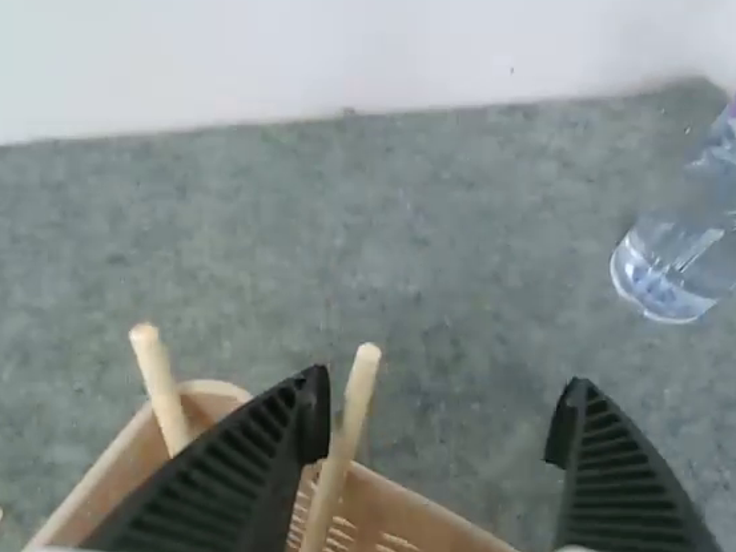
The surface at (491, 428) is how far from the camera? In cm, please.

30.9

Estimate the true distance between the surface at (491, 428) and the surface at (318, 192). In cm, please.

17.3

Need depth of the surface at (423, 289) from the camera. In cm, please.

34.7

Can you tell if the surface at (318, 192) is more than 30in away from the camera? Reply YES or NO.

NO

